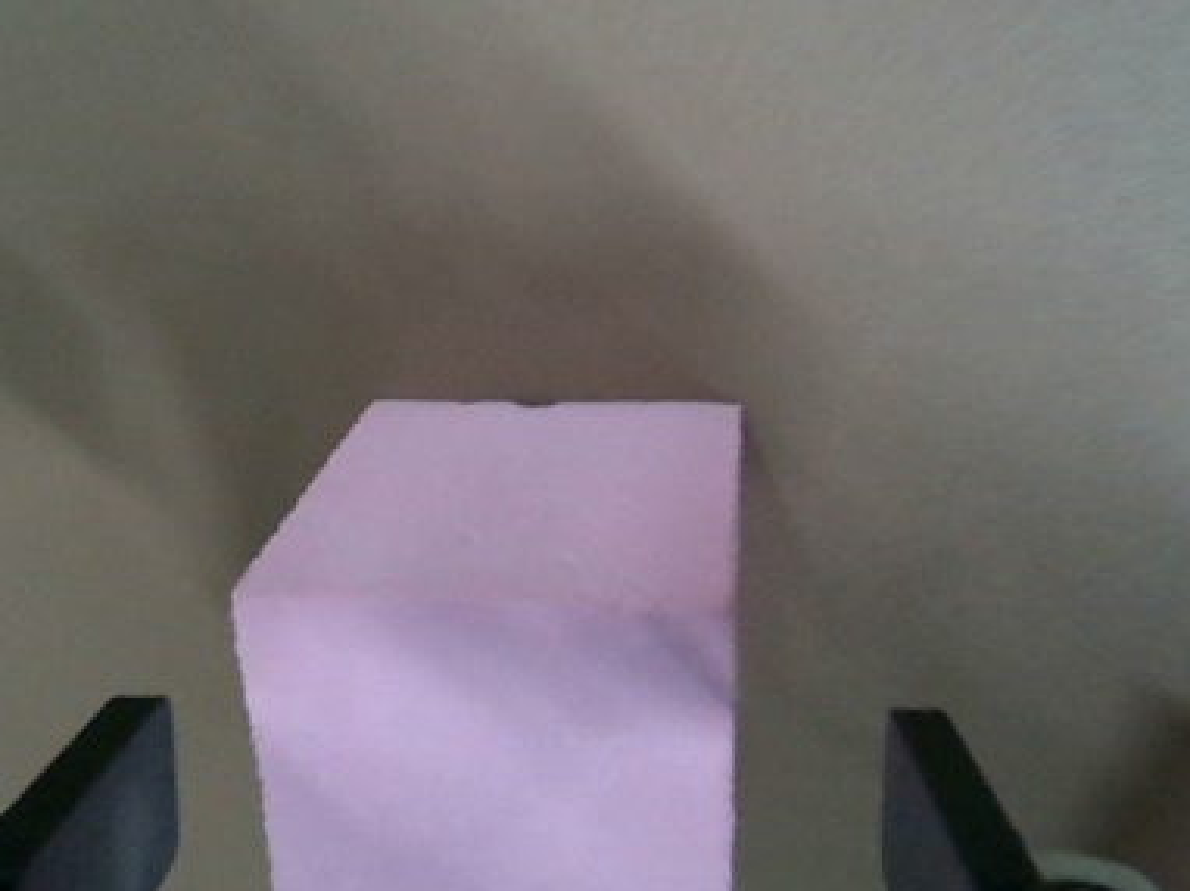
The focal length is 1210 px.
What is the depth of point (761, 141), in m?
0.178
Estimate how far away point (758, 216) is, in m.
0.182
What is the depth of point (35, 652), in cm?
22.7
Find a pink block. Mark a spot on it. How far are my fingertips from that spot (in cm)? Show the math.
Where the fingertips would meet: pixel (532, 768), depth: about 16.4 cm
Pink block: pixel (484, 624), depth: about 14.3 cm
Ahead = object depth - fingertip depth = 14.3 - 16.4 = -2.1 cm
Right of the fingertips: about -0.4 cm
Down from the fingertips: about -2.5 cm
Straight-line distance = sqrt(ahead^2 + right^2 + down^2) = sqrt((-2.1)^2 + (-0.4)^2 + (-2.5)^2) = 3.3 cm
